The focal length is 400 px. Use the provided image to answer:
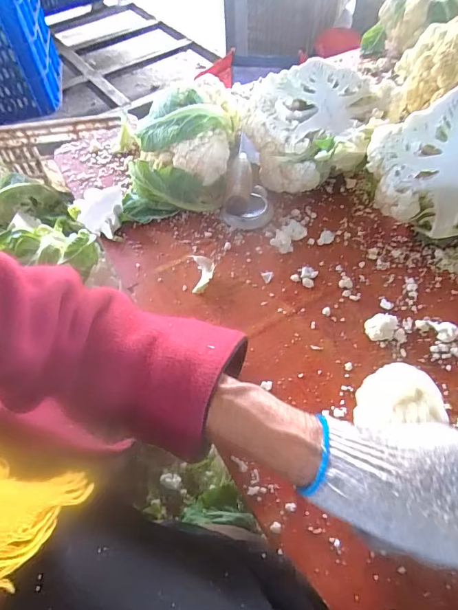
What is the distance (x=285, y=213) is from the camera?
476mm

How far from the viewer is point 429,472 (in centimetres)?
21.4

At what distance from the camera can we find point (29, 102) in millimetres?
1034

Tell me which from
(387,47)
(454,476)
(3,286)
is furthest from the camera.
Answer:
(387,47)

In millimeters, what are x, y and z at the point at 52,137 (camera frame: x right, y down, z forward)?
(-347, -329, 784)

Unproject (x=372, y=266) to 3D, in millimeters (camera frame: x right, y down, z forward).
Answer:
(153, -41, 426)

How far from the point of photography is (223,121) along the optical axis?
0.454 meters

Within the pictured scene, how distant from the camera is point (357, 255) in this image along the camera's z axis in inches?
17.24

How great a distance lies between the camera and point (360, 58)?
0.731 meters

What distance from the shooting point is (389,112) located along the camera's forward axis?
0.457 metres

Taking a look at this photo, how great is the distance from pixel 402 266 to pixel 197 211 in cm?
24.2

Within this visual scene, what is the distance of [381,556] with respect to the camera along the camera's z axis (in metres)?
0.279

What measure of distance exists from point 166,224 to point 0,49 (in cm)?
80.6

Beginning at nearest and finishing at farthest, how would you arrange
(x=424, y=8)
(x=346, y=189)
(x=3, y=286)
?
(x=3, y=286) < (x=346, y=189) < (x=424, y=8)

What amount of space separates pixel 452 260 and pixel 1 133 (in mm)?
811

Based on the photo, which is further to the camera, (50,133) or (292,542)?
(50,133)

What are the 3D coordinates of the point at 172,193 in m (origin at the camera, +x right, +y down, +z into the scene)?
(-0.066, -0.132, 0.470)

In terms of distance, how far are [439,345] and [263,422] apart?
0.216 metres

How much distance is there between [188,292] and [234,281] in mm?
49

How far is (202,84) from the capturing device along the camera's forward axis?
0.486 metres

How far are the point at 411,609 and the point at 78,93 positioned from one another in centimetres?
154.6

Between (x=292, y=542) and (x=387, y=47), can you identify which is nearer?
(x=292, y=542)

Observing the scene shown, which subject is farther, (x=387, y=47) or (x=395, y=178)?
(x=387, y=47)
